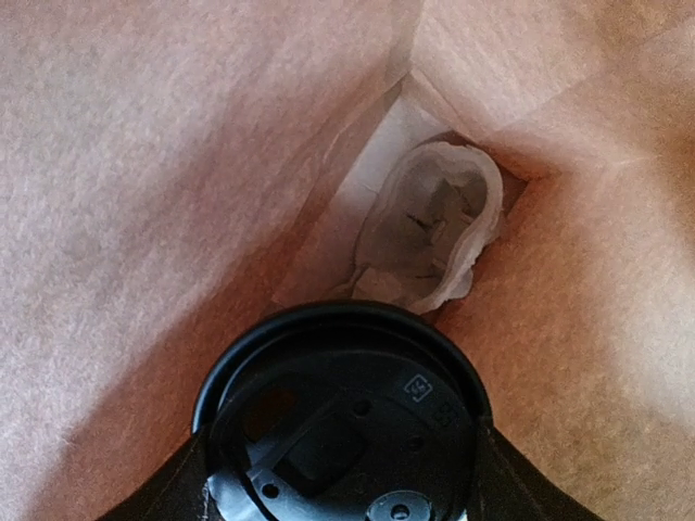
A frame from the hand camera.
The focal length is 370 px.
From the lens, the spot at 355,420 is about 8.1 centimeters away.
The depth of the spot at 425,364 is 8.3 centimeters.
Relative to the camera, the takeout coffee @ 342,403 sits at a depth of 8.2 centimeters.
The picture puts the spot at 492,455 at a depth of 7.2 centimeters.
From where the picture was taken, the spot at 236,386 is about 8.5 centimeters away.
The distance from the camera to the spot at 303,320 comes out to 9.1 centimeters.
